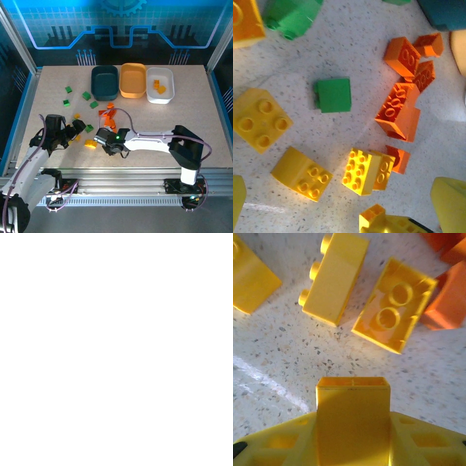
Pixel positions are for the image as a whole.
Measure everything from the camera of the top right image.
how far up or down should you move the gripper, in its own frame, to line up on the single green brick at [333, 95], in cm? A rough figure will do.
Up 1 cm
how far ahead of the gripper tips is the single green brick at [333, 95] along its axis
(A) 20 cm
(B) 10 cm
B
